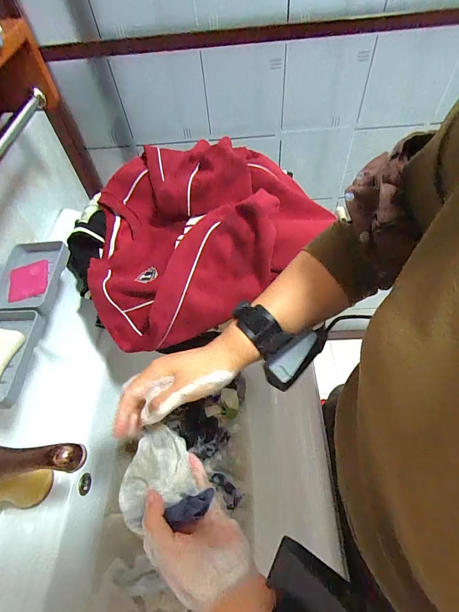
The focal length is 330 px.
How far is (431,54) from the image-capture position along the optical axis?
1.998ft

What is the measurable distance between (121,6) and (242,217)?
0.886 meters

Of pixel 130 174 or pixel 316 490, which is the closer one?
pixel 316 490

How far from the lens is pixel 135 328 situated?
520 millimetres

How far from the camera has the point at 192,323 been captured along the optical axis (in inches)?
19.98

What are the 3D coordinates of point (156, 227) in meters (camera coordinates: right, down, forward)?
(-0.132, -0.141, 0.586)

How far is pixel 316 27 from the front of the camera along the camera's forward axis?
0.559 m

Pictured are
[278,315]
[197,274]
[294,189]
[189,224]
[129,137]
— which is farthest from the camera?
[129,137]

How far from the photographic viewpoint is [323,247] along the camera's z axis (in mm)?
371

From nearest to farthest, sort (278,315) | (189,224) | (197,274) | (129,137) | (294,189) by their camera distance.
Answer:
(278,315), (197,274), (189,224), (294,189), (129,137)

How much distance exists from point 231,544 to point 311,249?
302 millimetres

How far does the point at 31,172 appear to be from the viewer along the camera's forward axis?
598 mm

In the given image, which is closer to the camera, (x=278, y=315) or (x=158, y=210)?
(x=278, y=315)

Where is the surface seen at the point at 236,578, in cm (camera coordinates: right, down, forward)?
(0.6, 22.1, 26.5)

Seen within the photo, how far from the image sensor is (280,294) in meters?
0.353

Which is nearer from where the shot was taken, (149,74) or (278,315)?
(278,315)

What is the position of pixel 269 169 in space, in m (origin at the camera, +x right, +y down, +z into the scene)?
(0.073, -0.250, 0.597)

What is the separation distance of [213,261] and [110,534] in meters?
0.454

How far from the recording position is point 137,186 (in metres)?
0.618

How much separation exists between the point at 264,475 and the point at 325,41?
767 mm

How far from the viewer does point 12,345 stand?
0.423 m

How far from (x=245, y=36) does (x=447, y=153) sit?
50.8 cm

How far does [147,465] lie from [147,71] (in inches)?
28.07
